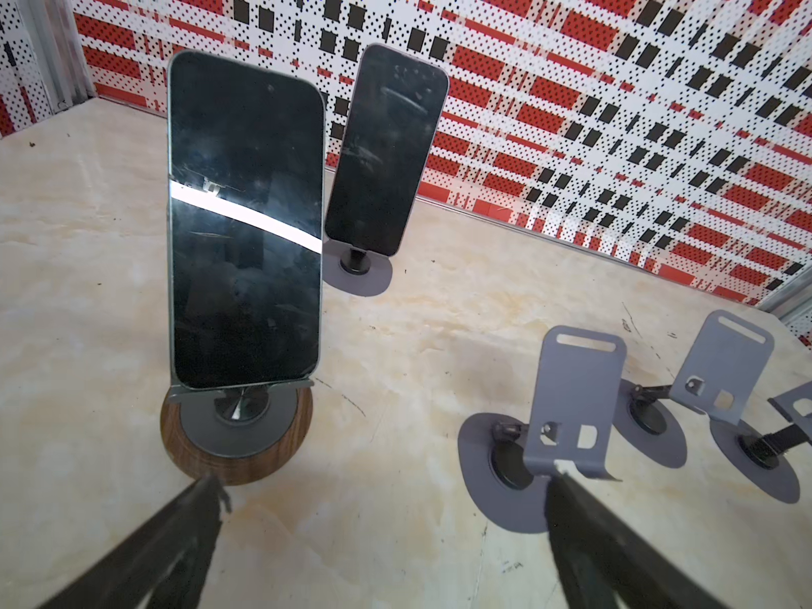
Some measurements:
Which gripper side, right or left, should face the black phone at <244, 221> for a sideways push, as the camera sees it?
left
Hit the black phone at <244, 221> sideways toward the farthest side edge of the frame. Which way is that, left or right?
right
